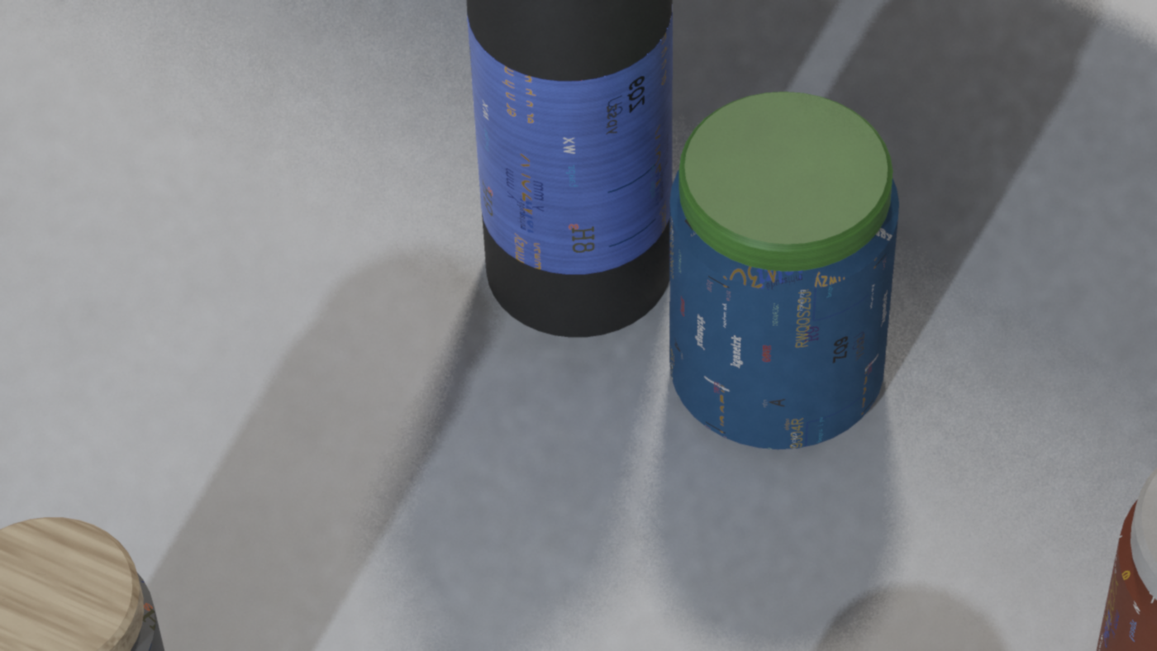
Give the 3D distance separating the point at (599, 84) and the jar at (781, 269).
3.7 inches.
Give the 3D distance separating the point at (1025, 207) and the point at (211, 630).
14.9 inches.
Give the 3D distance separating the point at (1034, 473) and the point at (673, 167).
8.3 inches.
